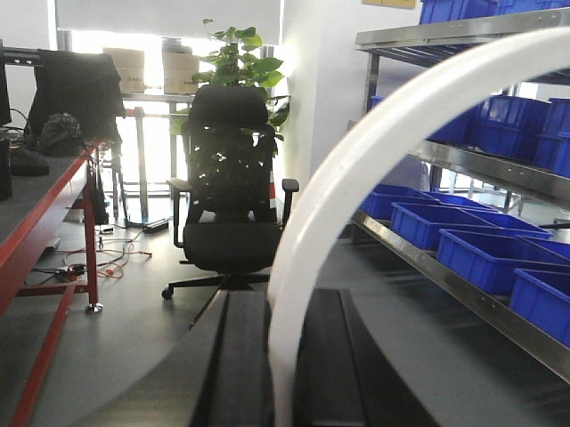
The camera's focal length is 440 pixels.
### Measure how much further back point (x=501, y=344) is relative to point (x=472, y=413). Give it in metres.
0.43 meters

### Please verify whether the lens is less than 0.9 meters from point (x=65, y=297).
Nope

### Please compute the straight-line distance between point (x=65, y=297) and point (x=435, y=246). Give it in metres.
1.76 meters

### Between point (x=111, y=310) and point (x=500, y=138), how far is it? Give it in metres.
2.11 meters

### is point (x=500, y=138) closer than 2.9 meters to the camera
Yep

